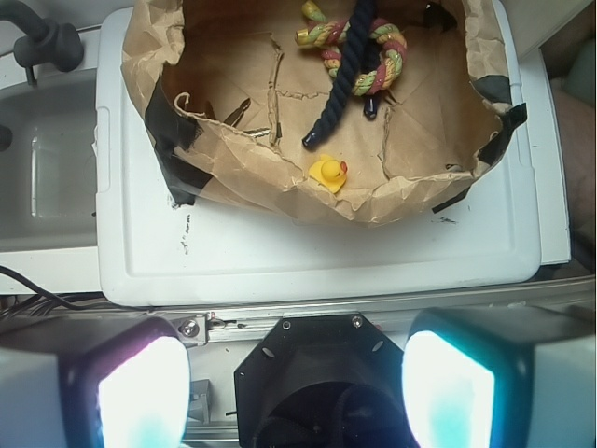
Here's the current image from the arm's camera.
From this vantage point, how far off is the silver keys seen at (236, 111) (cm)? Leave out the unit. 27.9
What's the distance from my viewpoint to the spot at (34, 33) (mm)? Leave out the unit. 259
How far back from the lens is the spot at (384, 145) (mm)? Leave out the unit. 279
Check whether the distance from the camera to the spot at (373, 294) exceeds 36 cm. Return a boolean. false
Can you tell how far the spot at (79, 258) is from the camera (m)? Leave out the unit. 0.292
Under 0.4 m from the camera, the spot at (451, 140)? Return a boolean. true
